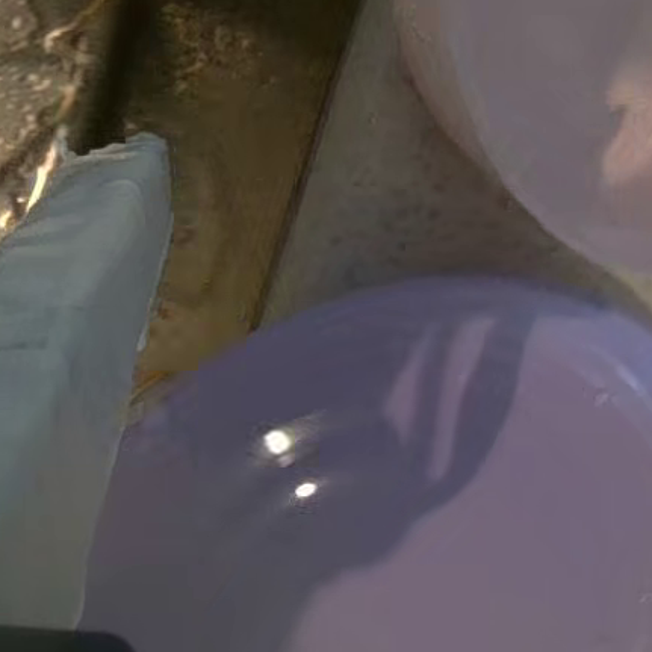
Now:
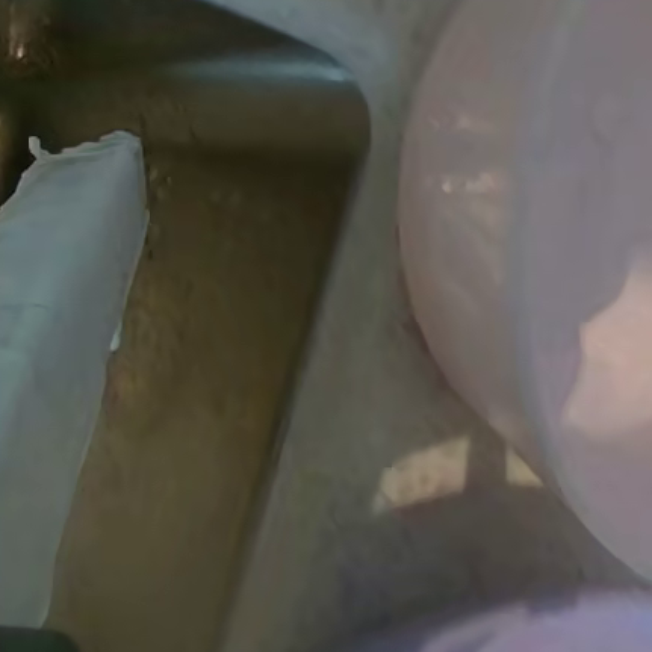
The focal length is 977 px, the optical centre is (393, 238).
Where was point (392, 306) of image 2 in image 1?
[392, 59]
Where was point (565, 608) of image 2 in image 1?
[517, 296]
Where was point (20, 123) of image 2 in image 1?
out of view
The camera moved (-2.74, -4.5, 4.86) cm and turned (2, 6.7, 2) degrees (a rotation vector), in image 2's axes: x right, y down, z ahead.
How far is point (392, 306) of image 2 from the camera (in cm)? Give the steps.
Match in image 1: (392, 59)
Lens distortion: small
Without the rotation = (392, 59) rotated by (-2, -6.7, -2) degrees = (272, 95)
Shift in y = 95 − 306 = -211 px
Pixels from centre = 95 − 238 = -143 px
Depth = (focal length × move down − pixels from centre × move ahead) ÷ shift = (977 × (-4.5) − (-143) × 4.86) ÷ (-211) = (-4396.5 − (-694.98)) ÷ (-211) = -3701.52 ÷ (-211) = 17.5 cm
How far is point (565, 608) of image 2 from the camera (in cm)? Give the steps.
Match in image 1: (517, 296)
Lens distortion: small
Without the rotation = (517, 296) rotated by (-2, -6.7, -2) degrees = (405, 327)
Shift in y = 327 − 608 = -281 px
Pixels from centre = 327 − 238 = 89 px
Depth = (focal length × move down − pixels from centre × move ahead) ÷ shift = (977 × (-4.5) − 89 × 4.86) ÷ (-281) = (-4396.5 − 432.54) ÷ (-281) = -4829.04 ÷ (-281) = 17.2 cm
